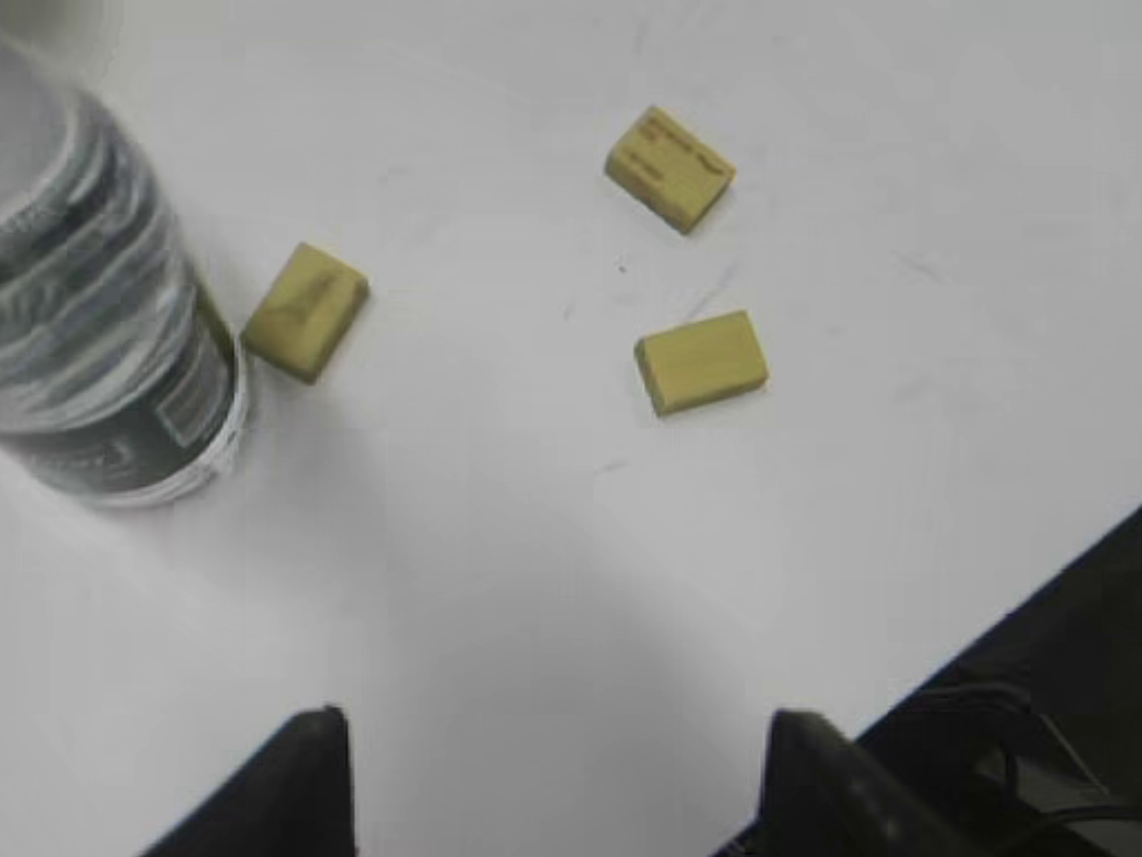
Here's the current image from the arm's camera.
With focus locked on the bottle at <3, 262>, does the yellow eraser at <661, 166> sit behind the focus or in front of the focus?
Behind the focus.
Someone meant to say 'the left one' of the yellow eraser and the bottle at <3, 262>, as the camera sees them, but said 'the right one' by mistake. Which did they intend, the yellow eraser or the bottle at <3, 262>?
The bottle.
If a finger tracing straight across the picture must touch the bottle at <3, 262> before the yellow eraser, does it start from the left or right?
Left.
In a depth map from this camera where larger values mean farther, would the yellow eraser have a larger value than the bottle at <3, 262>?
Yes.
